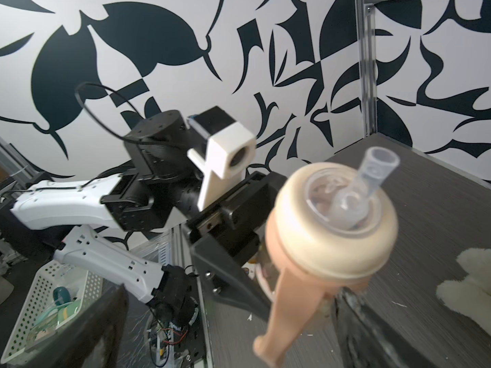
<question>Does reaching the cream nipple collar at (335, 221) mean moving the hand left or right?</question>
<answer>Right.</answer>
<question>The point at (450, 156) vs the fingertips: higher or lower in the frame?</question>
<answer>Higher.</answer>
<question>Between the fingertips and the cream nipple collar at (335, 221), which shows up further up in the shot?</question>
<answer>The cream nipple collar at (335, 221).</answer>
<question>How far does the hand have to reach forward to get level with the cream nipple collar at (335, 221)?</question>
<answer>Roughly 21 mm.</answer>
